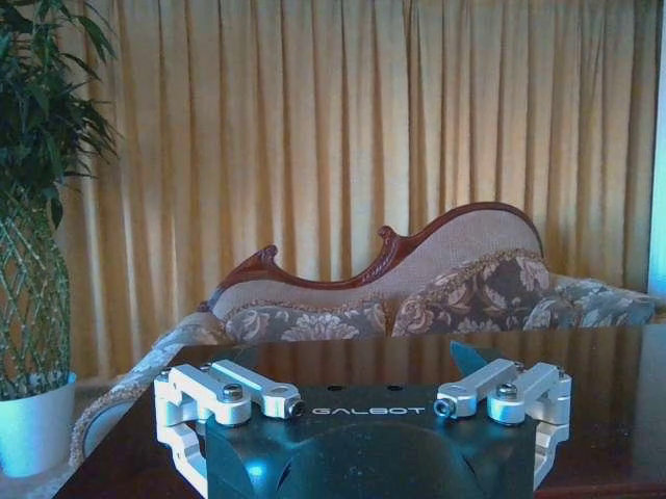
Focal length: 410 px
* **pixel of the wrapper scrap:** no wrapper scrap in view
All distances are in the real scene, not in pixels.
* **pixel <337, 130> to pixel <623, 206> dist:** 1.9 m
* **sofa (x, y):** <416, 286>
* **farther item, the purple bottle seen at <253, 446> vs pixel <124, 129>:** not in view
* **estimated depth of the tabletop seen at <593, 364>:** 0.7 m
